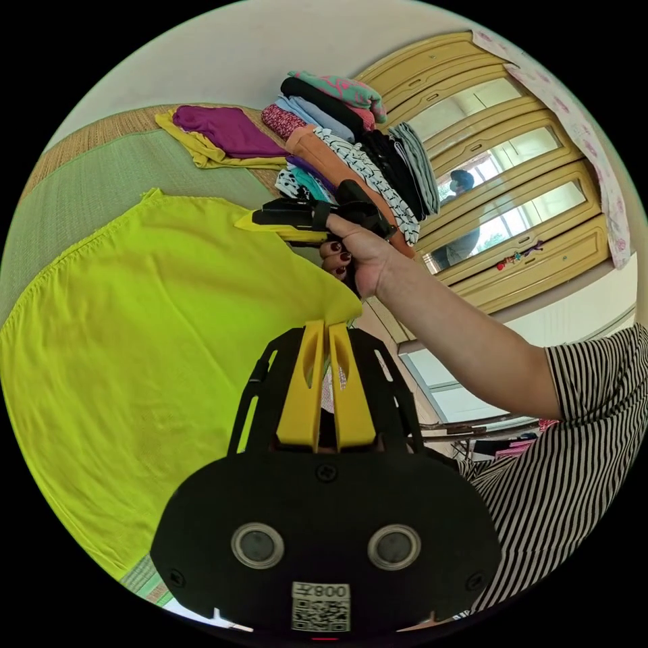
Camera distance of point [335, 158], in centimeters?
31.9 centimeters.
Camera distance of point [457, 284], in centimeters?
109.9 centimeters.
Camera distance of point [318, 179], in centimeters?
35.0 centimeters.
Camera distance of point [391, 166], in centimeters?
54.3 centimeters.
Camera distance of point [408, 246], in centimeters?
38.6 centimeters.
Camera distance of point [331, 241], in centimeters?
22.9 centimeters.
